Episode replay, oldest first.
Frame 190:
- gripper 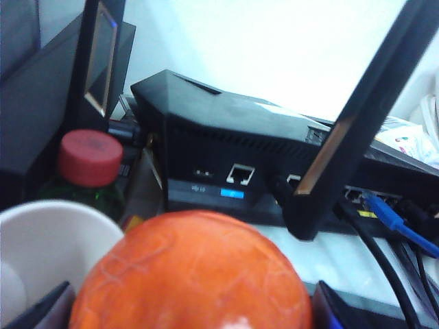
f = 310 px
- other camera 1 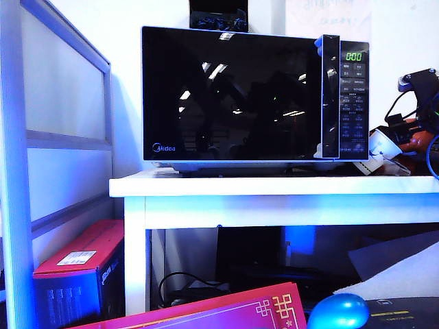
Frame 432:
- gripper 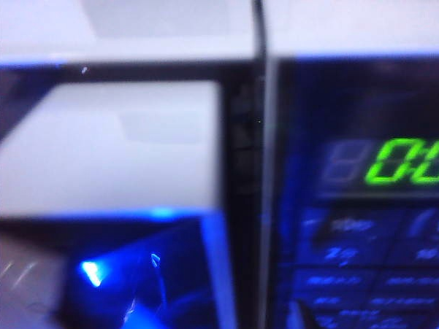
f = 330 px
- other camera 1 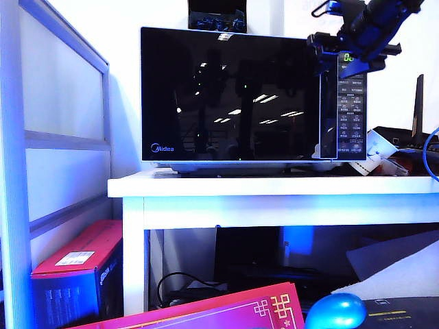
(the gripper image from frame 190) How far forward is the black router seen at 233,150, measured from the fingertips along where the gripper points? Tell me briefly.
Looks like 3.9 inches.

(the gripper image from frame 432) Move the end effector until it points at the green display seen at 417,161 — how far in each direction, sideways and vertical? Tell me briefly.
Needs 2.0 inches right and 1.7 inches up to point at the green display seen at 417,161.

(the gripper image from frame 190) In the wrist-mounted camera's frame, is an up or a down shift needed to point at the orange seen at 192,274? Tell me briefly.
In the picture, up.

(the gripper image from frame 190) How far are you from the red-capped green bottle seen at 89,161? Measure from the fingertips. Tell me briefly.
3.3 inches from the fingertips.

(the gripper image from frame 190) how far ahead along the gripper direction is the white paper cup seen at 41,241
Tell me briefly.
It's 1.0 inches.

